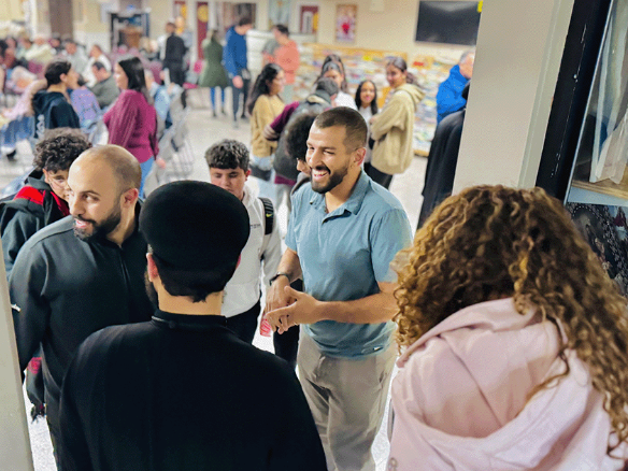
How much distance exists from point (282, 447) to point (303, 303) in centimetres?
78

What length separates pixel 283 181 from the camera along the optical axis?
14.4 feet

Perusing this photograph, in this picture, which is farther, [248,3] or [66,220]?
[248,3]

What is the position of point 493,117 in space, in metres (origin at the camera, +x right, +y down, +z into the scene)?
(0.61, -0.40, 1.81)

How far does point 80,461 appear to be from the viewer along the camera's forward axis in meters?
1.10

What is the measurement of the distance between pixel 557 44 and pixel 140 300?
1.54 meters

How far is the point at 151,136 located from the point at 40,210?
2.62 metres

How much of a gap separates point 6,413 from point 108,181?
2.41ft

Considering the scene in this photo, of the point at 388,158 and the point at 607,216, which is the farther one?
the point at 388,158

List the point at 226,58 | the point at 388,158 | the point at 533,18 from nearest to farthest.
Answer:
the point at 533,18
the point at 388,158
the point at 226,58

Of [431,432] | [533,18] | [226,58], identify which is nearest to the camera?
[431,432]

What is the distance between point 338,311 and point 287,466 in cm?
81

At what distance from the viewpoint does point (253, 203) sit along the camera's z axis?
2317 millimetres

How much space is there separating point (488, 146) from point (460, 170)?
0.14 m

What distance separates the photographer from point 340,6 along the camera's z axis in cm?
901

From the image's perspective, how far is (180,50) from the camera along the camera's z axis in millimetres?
10349

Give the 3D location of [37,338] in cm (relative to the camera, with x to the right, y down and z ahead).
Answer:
(-82, 30, 157)

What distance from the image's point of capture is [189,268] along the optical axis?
1003 mm

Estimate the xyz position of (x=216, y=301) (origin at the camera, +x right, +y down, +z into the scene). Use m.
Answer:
(-0.19, 0.13, 1.04)

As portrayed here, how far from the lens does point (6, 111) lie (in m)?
6.57

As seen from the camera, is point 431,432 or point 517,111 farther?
point 517,111

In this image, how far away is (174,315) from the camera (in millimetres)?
1012

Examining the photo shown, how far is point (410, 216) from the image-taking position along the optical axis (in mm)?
5849
